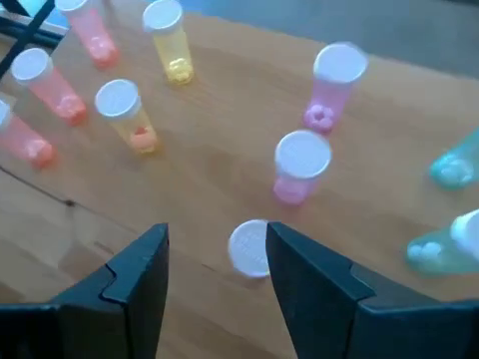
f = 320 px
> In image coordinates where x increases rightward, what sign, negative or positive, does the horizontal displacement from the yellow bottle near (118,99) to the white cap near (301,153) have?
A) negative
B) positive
B
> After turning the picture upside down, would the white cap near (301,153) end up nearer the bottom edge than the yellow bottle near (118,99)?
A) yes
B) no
B
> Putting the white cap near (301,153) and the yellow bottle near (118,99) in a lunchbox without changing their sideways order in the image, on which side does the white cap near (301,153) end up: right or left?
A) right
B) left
A
